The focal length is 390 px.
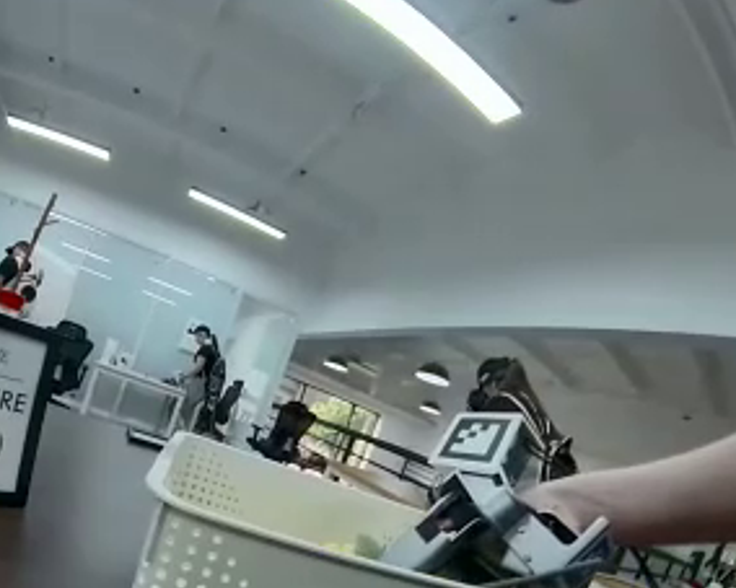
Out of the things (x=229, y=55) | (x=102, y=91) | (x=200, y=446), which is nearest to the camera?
(x=200, y=446)

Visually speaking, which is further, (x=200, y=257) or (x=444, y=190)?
(x=200, y=257)

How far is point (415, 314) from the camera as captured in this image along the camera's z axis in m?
4.044

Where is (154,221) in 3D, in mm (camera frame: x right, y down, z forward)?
(-2641, -1065, 4666)

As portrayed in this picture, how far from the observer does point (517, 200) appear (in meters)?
3.599

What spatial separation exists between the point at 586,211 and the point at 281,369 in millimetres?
3828

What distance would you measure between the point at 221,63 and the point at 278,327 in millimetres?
3186

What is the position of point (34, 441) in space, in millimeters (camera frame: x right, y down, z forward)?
(-354, 141, 300)

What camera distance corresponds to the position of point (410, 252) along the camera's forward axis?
4453 mm

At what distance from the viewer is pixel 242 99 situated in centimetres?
375.4

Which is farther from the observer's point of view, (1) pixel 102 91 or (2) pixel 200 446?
(1) pixel 102 91

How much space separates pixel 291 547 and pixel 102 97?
5.236m

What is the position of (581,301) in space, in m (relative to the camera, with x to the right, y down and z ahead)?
(1.515, -0.005, 2.844)

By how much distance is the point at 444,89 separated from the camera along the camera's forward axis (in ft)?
10.323

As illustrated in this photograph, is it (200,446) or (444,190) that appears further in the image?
(444,190)

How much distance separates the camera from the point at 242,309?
5.072 m

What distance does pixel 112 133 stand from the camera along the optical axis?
4.299 meters

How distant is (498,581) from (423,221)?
4.323 m

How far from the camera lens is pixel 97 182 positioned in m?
4.358

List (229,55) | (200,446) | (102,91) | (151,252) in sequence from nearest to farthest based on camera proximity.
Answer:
(200,446), (229,55), (102,91), (151,252)

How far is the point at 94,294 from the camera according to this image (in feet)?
13.312

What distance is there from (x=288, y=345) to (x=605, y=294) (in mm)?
3735

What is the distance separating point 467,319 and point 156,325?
354.4 centimetres
